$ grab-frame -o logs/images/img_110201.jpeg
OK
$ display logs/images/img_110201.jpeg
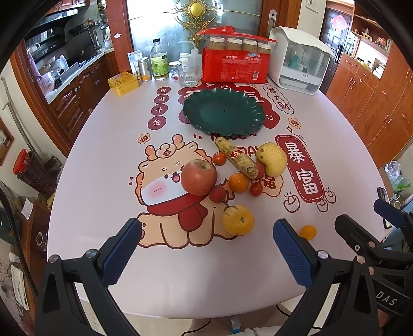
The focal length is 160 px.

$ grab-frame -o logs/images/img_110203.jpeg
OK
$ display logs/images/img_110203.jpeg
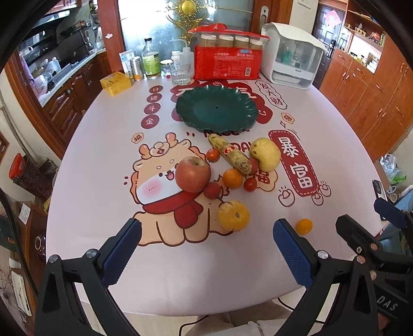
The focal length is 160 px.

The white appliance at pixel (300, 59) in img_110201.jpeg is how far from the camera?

About 44.9 centimetres.

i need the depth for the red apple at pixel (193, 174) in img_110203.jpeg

Close to 27.6 centimetres.

